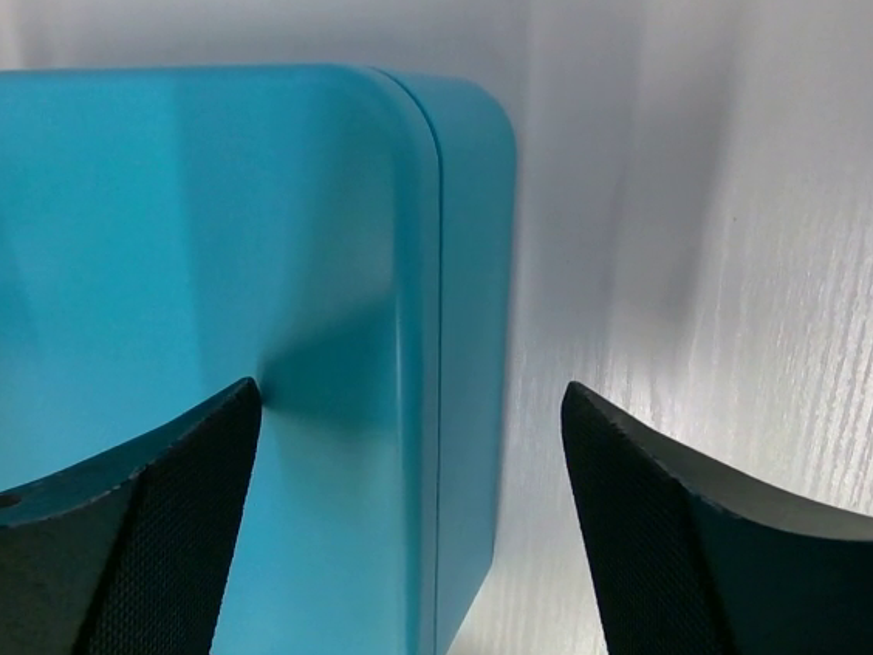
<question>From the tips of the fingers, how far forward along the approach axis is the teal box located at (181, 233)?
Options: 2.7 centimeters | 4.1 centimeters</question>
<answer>2.7 centimeters</answer>
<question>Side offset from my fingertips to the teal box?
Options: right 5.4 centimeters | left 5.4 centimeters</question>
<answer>left 5.4 centimeters</answer>
